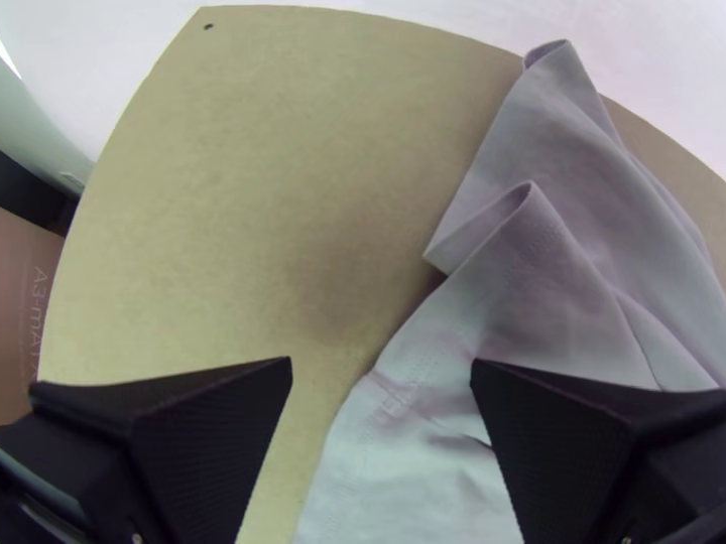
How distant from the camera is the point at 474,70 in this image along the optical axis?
0.171 metres

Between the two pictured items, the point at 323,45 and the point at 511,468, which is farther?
the point at 323,45

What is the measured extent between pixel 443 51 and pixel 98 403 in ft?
0.722

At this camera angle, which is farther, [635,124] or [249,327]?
[635,124]

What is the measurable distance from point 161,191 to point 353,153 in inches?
3.78

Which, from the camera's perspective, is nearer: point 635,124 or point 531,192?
point 531,192

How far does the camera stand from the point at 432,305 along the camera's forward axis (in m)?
0.124

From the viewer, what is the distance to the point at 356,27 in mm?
175

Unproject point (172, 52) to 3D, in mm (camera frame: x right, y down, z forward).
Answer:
(-127, -144, 170)

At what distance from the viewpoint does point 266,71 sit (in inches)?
6.48

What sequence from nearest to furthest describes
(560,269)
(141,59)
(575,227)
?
(560,269)
(575,227)
(141,59)

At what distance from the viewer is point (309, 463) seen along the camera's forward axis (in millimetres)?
126

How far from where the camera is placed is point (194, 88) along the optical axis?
162 mm

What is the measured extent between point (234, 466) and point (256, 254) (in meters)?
0.091

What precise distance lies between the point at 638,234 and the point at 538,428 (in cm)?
13.1

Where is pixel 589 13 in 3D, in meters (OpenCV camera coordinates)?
(0.149, -0.178, 0.147)

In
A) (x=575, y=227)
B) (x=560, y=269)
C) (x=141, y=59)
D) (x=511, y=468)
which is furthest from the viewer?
(x=141, y=59)

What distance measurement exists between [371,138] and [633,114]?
19.9cm

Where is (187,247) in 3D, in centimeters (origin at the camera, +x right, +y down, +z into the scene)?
(-7.9, -1.1, 14.3)

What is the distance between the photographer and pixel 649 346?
119 mm

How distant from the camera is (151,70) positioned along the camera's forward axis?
167mm

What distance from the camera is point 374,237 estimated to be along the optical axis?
14.6 centimetres

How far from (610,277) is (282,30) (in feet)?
0.747
